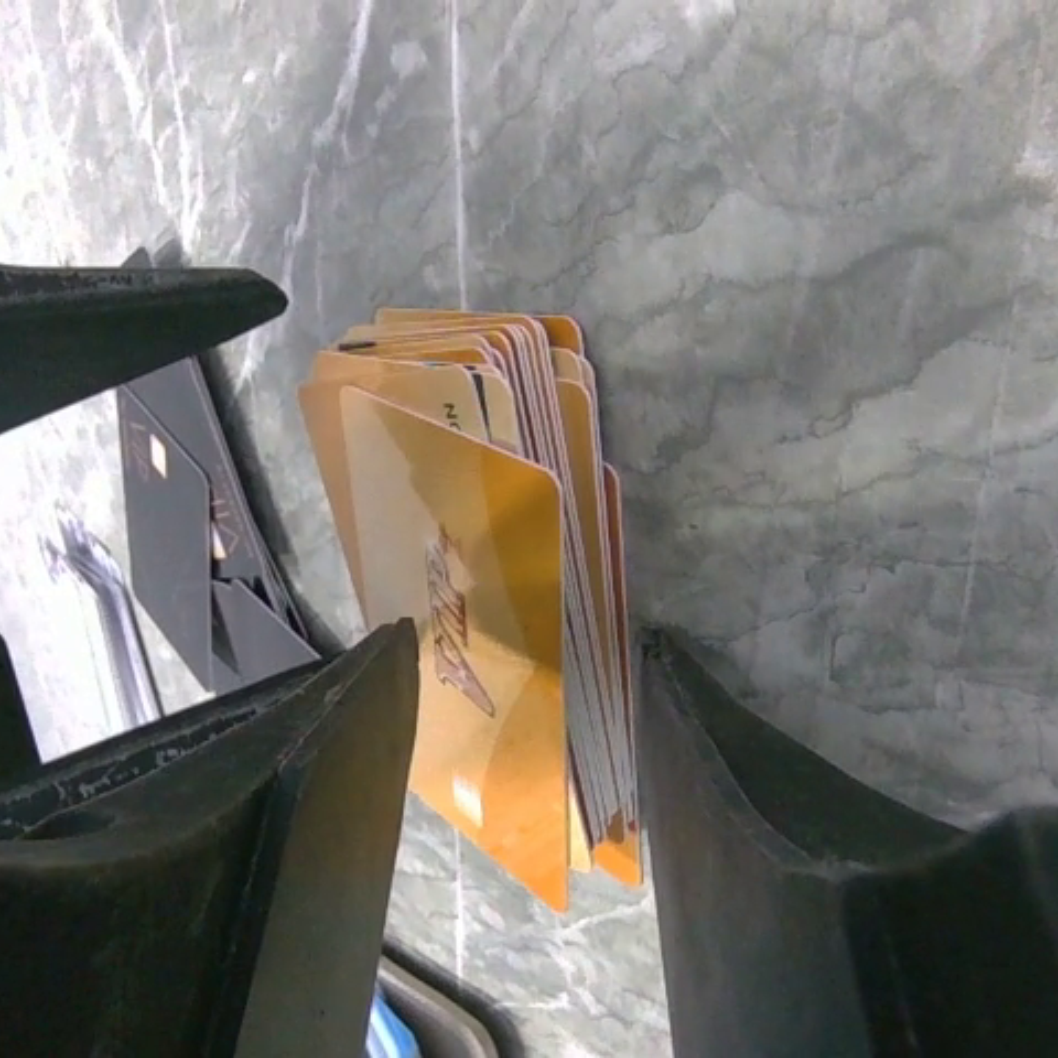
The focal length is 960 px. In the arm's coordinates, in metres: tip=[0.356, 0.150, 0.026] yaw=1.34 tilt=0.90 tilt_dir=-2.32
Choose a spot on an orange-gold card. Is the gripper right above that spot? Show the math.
Orange-gold card: pixel (455, 560)
Spot straight below the gripper: (522, 644)
Offset right in the picture: about -0.012 m
Offset up in the picture: about 0.012 m
Picture right, in the arm's axes = (cos(yaw), sin(yaw)) = (cos(1.34), sin(1.34)) = (0.229, 0.973)
Picture up, in the arm's axes = (-sin(yaw), cos(yaw)) = (-0.973, 0.229)
Move = offset right * picture right + offset up * picture up = -0.012 * (0.229, 0.973) + 0.012 * (-0.973, 0.229) = (-0.014, -0.009) m
Target = tip + move = (0.356, 0.150) + (-0.014, -0.009) = (0.342, 0.141) m
Distance to move = sqrt((-0.014)^2 + (-0.009)^2) = 0.017 m
Lined up (within 0.02 m)? 0.017 < 0.02, so yes
